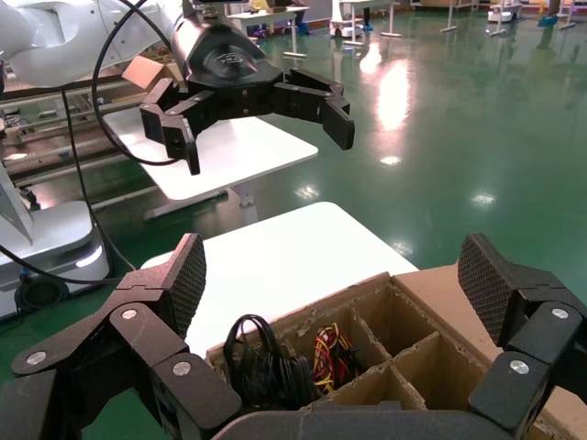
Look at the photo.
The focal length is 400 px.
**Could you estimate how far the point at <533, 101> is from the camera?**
Maybe 3.78 m.

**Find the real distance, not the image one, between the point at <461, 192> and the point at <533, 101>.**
Straight line: 2.01 m.

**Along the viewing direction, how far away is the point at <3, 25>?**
Somewhere near 0.48 m.

